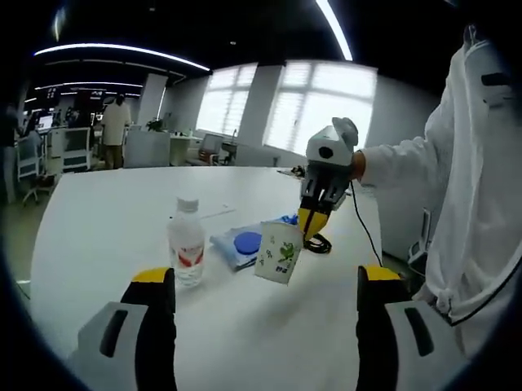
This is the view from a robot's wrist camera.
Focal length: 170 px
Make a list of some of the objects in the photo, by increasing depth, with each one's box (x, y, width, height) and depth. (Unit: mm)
- clear plastic bottle: [167, 197, 39, 89]; 226 mm
- blue round lid: [234, 231, 28, 24]; 440 mm
- black coiled cable: [303, 233, 29, 21]; 520 mm
- office chair: [186, 134, 38, 32]; 3076 mm

